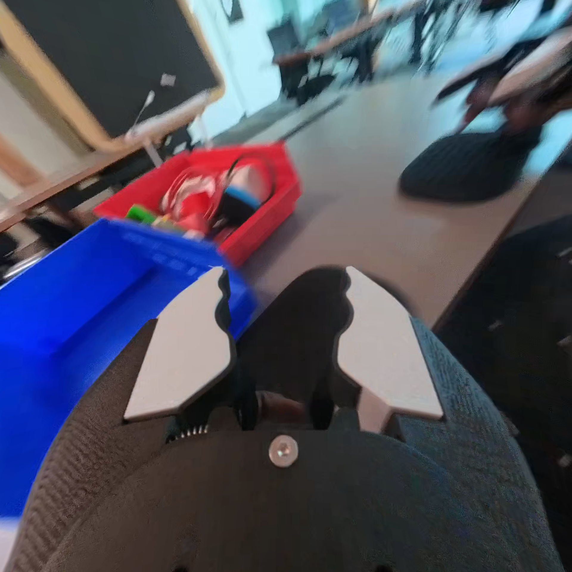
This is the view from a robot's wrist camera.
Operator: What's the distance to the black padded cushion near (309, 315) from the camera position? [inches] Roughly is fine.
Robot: 9 inches.
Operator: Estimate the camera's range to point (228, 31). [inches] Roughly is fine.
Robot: 159 inches.
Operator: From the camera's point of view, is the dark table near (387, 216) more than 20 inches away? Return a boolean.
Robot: False
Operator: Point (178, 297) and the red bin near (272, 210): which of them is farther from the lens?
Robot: The red bin near (272, 210).
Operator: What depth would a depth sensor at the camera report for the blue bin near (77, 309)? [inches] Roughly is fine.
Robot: 14 inches.
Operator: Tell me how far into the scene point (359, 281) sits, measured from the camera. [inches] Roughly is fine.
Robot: 4 inches.
